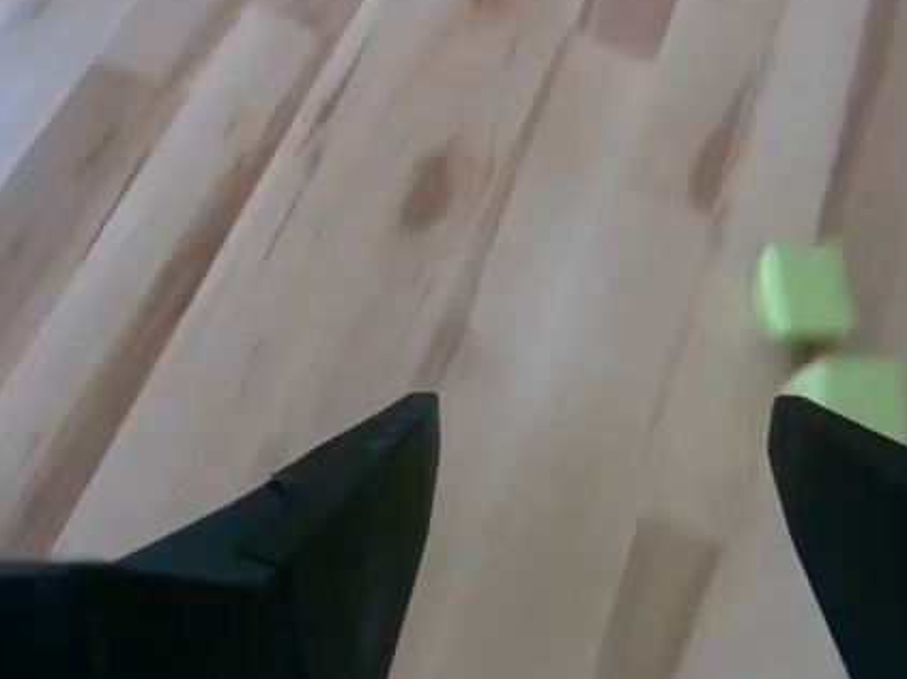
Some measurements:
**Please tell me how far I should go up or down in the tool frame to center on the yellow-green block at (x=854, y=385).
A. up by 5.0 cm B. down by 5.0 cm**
B

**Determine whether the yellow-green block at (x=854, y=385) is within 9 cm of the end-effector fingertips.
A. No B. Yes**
A

